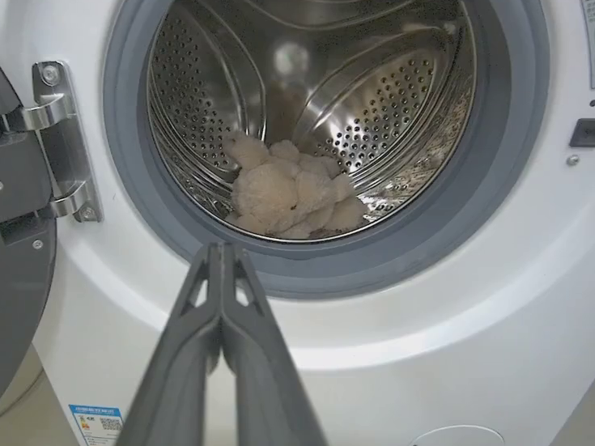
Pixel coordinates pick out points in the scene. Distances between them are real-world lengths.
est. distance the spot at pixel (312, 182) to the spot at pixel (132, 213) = 11.6 inches
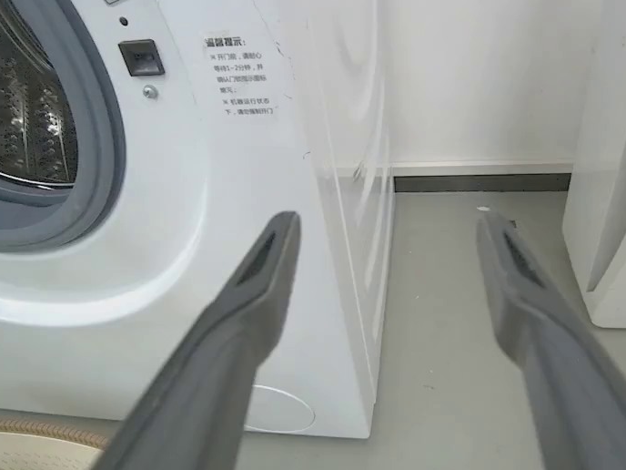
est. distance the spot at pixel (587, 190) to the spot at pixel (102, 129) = 22.3 inches
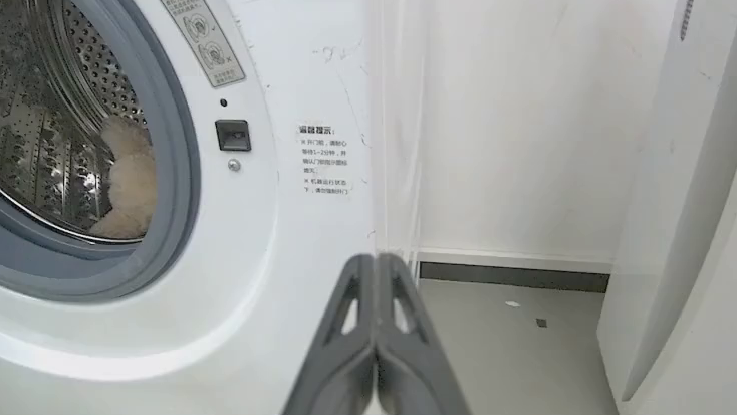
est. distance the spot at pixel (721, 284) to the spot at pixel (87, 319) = 24.4 inches
